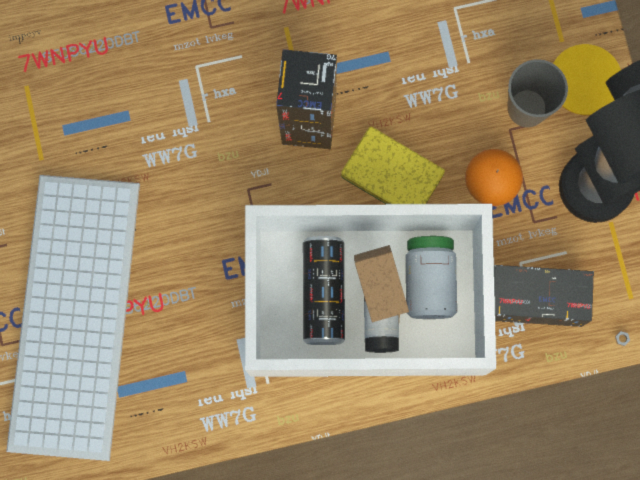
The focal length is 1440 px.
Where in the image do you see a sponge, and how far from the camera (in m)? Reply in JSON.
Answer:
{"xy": [391, 171], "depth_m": 1.853}

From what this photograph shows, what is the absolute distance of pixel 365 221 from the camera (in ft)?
5.88

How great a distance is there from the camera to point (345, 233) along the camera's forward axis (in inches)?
73.37

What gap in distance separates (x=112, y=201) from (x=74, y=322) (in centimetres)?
16.4

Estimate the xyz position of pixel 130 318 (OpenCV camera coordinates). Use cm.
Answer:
(-24.4, 10.1, 185.1)

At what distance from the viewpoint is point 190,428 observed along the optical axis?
5.996 feet

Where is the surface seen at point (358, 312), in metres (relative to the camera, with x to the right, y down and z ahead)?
(0.049, 0.093, 1.847)

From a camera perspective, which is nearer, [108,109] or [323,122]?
[323,122]

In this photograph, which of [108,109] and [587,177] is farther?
[108,109]

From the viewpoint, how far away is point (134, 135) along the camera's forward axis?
189.0 centimetres

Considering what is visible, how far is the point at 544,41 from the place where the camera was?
1.91 meters

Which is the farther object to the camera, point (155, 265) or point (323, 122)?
point (155, 265)

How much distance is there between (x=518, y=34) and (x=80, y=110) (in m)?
0.59

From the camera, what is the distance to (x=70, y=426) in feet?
5.95

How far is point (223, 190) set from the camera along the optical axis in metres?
1.88

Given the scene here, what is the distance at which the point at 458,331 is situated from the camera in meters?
1.84

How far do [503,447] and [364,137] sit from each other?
1.08m

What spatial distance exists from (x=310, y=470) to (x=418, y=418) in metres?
0.23

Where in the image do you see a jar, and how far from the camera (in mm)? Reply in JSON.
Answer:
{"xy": [431, 277], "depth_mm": 1789}
